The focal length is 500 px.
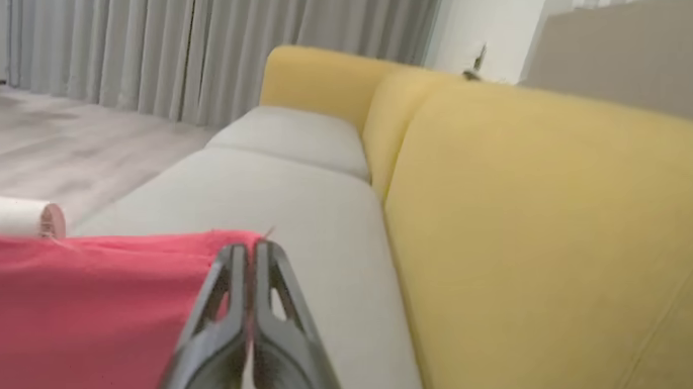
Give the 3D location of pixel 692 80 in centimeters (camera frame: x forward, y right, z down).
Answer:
(87.9, 52.6, -17.5)

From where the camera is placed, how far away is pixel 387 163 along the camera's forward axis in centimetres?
153.5

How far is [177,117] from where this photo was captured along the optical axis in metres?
3.547

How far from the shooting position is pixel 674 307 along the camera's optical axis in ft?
1.227

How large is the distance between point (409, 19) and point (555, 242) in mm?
3188

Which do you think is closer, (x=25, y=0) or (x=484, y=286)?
(x=484, y=286)

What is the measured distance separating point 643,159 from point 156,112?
351.4 cm

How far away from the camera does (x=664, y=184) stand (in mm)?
429

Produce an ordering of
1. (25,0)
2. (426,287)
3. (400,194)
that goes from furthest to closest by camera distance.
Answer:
(25,0)
(400,194)
(426,287)

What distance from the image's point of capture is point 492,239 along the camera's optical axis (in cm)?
62.9

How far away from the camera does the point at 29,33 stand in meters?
3.347

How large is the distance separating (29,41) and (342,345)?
12.621 feet

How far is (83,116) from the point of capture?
9.793ft

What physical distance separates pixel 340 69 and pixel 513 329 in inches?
90.84

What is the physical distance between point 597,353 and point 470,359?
0.637 ft

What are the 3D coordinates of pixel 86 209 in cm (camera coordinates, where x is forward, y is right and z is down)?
(161.2, -90.6, 5.0)

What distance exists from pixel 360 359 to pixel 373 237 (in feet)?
1.393

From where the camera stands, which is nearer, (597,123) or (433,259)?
(597,123)

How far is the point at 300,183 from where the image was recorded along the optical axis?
120.6cm

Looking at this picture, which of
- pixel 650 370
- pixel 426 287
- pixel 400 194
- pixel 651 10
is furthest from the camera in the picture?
pixel 400 194

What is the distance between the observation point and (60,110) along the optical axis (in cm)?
301.1

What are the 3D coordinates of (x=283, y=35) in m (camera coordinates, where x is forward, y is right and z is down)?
(3.431, -0.432, -1.085)

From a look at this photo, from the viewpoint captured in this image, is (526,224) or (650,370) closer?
(650,370)
